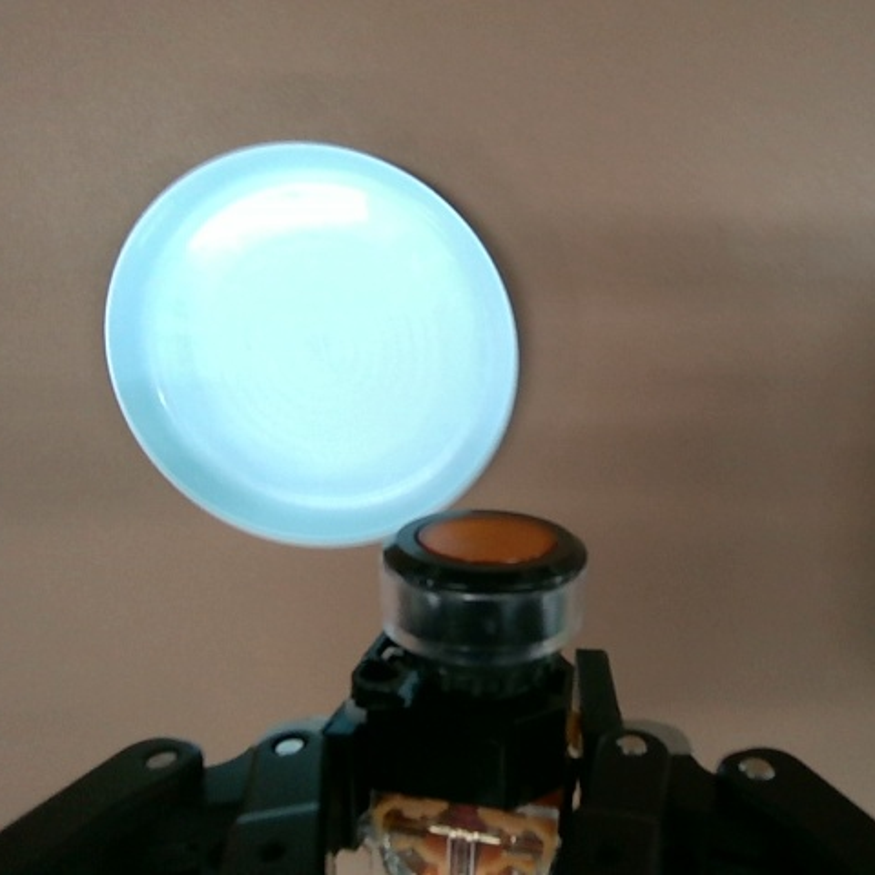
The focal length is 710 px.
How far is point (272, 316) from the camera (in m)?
0.328
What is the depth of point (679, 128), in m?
0.324
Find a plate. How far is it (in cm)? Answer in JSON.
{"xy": [312, 329], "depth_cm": 33.2}
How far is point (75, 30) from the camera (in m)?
0.293
